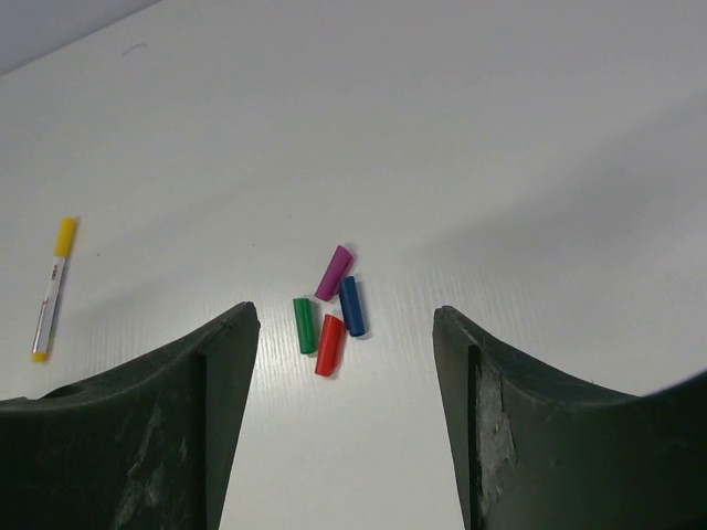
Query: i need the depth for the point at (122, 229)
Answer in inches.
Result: 16.1
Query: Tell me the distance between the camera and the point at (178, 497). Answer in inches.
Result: 3.4
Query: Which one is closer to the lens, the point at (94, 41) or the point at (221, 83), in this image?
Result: point at (221, 83)
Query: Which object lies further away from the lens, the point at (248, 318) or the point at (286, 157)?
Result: point at (286, 157)
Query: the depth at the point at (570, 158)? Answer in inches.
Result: 11.9
